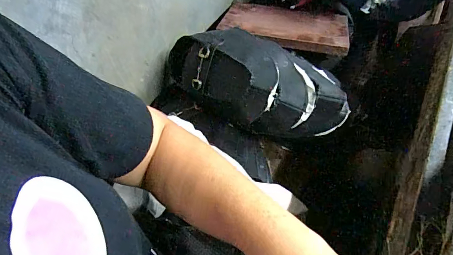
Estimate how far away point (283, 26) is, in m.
0.715
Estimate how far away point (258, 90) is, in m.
0.506
